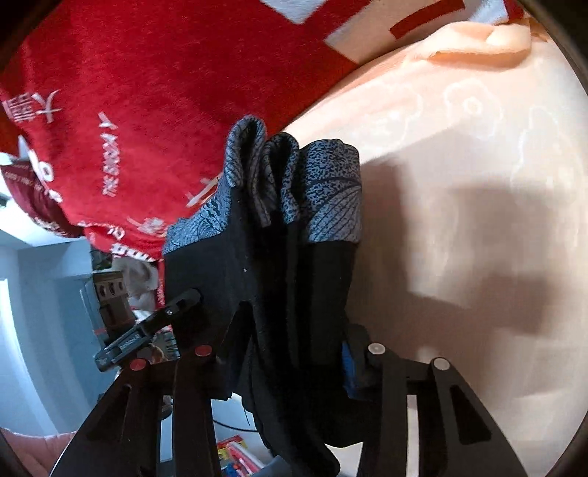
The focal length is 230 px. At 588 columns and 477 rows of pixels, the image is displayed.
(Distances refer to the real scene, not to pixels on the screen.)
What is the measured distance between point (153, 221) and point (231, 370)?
586 millimetres

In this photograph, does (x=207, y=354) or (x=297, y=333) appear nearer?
(x=207, y=354)

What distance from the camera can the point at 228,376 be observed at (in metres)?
0.07

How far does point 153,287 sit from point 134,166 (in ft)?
4.23

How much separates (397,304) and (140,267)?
60.12 inches

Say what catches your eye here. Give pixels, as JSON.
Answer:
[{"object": "pants", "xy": [294, 294]}]

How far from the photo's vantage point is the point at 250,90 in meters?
0.17

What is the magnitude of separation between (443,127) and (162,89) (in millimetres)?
246

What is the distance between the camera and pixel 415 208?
132 mm

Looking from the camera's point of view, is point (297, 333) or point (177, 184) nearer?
point (297, 333)

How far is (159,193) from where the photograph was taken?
37.6 centimetres

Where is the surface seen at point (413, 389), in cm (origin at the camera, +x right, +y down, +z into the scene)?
(4.6, 5.2, 6.2)

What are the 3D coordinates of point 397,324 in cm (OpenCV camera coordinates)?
(7.8, 5.5, 14.3)

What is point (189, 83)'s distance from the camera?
15.4cm

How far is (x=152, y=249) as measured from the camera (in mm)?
967

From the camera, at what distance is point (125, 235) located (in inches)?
31.61

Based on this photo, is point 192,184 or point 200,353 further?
point 192,184

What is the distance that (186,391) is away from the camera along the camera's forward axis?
5.3 centimetres
